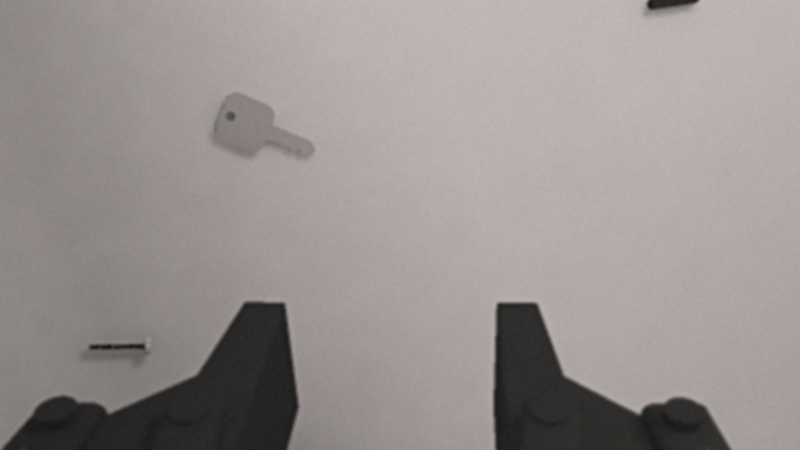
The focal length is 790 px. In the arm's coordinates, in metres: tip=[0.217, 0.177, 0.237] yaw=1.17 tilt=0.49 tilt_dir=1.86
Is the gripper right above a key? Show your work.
Key: pixel (255, 126)
Going straight down, the gripper lands at: (215, 181)
Offset right in the picture ≈ 0.018 m
Offset up in the picture ≈ 0.023 m
Picture right, in the arm's axes = (cos(yaw), sin(yaw)) = (cos(1.17), sin(1.17)) = (0.390, 0.921)
Picture up, in the arm's axes = (-sin(yaw), cos(yaw)) = (-0.921, 0.390)
Move = offset right · picture right + offset up · picture up = 0.018 · (0.390, 0.921) + 0.023 · (-0.921, 0.390) = (-0.014, 0.026) m
Target = tip + move = (0.217, 0.177) + (-0.014, 0.026) = (0.203, 0.203) m
Length of the move = √((-0.014)² + 0.026²) = 0.030 m
Lined up (within 0.02 m)? 0.030 ≥ 0.02, so no
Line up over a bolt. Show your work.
Bolt: pixel (123, 346)
Going straight down, the gripper lands at: (215, 181)
Offset right in the picture ≈ -0.044 m
Offset up in the picture ≈ -0.071 m
Picture right, in the arm's axes = (cos(yaw), sin(yaw)) = (cos(1.17), sin(1.17)) = (0.390, 0.921)
Picture up, in the arm's axes = (-sin(yaw), cos(yaw)) = (-0.921, 0.390)
Move = offset right · picture right + offset up · picture up = -0.044 · (0.390, 0.921) + (-0.071) · (-0.921, 0.390) = (0.048, -0.068) m
Target = tip + move = (0.217, 0.177) + (0.048, -0.068) = (0.265, 0.109) m
Length of the move = √(0.048² + (-0.068)²) = 0.083 m
Lined up before moving (within 0.02 m)? 0.083 ≥ 0.02, so no
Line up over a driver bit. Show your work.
Driver bit: pixel (673, 0)
Going straight down, the gripper lands at: (215, 181)
Offset right in the picture ≈ 0.235 m
Offset up in the picture ≈ 0.086 m
Picture right, in the arm's axes = (cos(yaw), sin(yaw)) = (cos(1.17), sin(1.17)) = (0.390, 0.921)
Picture up, in the arm's axes = (-sin(yaw), cos(yaw)) = (-0.921, 0.390)
Move = offset right · picture right + offset up · picture up = 0.235 · (0.390, 0.921) + 0.086 · (-0.921, 0.390) = (0.012, 0.250) m
Target = tip + move = (0.217, 0.177) + (0.012, 0.250) = (0.229, 0.427) m
Length of the move = √(0.012² + 0.250²) = 0.250 m
Lined up before moving (within 0.02 m)? 0.250 ≥ 0.02, so no
